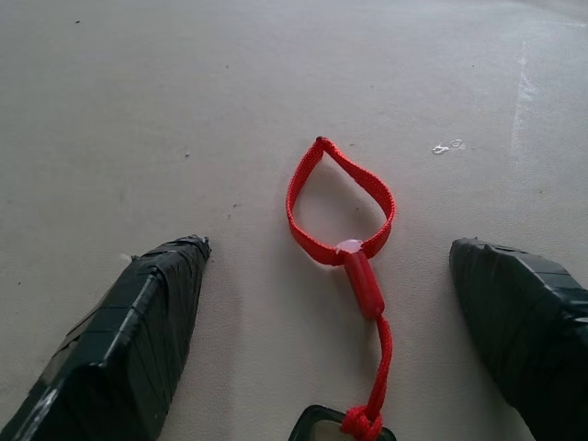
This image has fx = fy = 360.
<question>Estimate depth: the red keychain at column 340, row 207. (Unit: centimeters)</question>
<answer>Around 11.7 centimeters.</answer>
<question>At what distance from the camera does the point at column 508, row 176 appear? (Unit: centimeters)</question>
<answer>Around 12.5 centimeters.</answer>
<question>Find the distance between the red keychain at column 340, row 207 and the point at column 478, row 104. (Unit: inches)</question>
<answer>Around 3.2 inches.</answer>
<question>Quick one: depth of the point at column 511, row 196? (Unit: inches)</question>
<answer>Around 4.7 inches.</answer>
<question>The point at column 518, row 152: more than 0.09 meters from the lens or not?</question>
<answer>Yes.</answer>
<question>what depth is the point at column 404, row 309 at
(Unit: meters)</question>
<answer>Around 0.097 meters.</answer>
